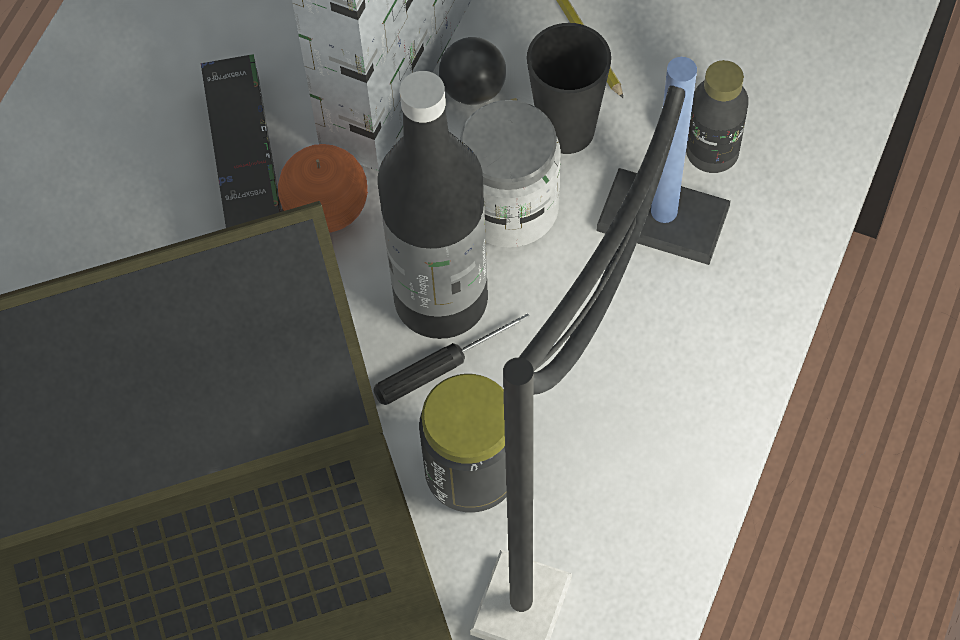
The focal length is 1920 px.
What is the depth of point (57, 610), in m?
1.420
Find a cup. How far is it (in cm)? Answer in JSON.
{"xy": [569, 69], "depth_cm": 157.5}
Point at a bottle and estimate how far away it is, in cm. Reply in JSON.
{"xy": [717, 118], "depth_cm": 151.8}
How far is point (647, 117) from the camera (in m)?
1.615
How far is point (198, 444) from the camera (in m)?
1.444
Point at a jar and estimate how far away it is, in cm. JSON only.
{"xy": [515, 170], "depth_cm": 147.3}
